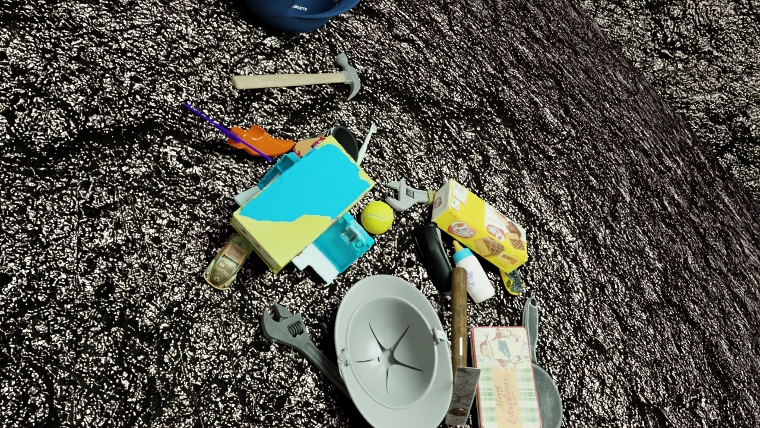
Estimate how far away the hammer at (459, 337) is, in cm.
99.6
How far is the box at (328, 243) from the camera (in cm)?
96.1
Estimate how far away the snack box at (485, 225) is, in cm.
122.8
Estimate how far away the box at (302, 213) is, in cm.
91.4
